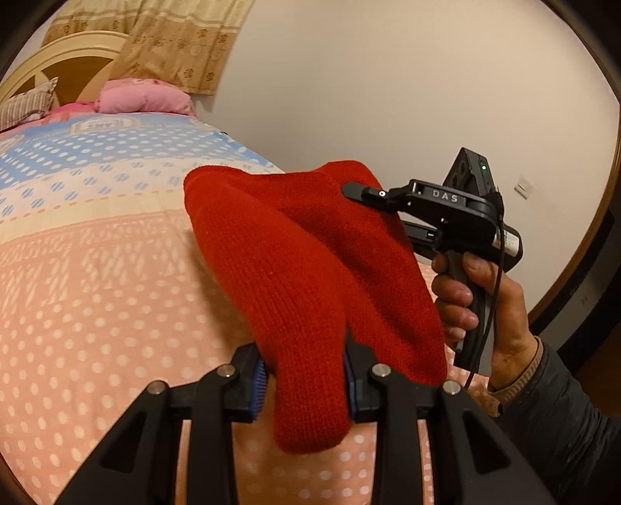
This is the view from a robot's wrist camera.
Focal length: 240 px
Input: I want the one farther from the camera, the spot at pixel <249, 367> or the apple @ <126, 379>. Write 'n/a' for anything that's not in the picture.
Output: n/a
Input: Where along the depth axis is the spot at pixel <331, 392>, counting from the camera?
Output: 8.0 centimetres
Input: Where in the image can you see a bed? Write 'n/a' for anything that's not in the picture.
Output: <97, 272>
